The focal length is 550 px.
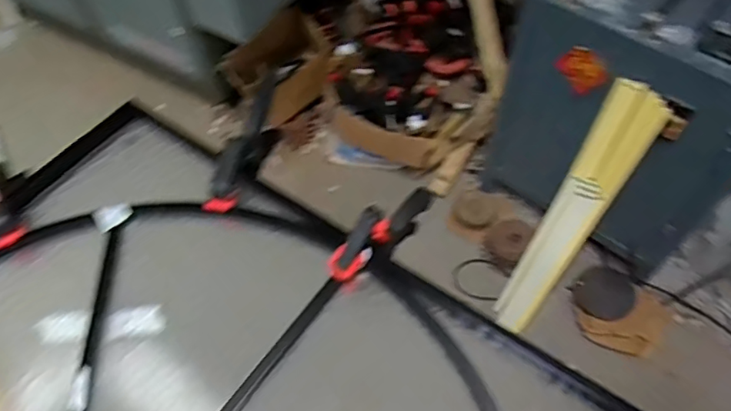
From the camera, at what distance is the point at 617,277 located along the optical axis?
147.1cm

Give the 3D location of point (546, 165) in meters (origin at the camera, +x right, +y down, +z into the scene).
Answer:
(0.482, -0.107, 1.474)

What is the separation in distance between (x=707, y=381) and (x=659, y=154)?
628 millimetres

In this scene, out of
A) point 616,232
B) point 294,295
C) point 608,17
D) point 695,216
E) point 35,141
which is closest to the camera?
point 294,295

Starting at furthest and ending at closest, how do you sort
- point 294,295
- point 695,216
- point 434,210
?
1. point 434,210
2. point 695,216
3. point 294,295

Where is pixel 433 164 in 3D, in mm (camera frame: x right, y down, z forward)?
(204, -123, 1661)

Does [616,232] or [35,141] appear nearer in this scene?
[616,232]

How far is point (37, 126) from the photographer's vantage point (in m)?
2.01

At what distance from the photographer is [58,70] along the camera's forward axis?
6.890 ft

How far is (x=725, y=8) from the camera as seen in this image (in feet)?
3.29

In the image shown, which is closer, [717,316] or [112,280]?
[112,280]

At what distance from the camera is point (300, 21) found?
164.4 centimetres

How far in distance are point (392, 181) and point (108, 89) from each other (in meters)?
1.18

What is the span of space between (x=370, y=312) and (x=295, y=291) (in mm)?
90

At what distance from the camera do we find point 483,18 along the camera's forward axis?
1638 millimetres

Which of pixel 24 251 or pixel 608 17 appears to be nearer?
pixel 24 251

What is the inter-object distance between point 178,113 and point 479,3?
1086 millimetres

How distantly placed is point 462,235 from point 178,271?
107.6 centimetres

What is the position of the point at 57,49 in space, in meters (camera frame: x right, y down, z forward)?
(-1.175, -0.594, 2.112)

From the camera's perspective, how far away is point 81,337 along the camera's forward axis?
61.2 centimetres

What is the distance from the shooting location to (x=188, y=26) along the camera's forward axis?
60.99 inches

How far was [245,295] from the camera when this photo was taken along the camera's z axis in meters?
0.64

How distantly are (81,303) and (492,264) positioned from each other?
113.0cm
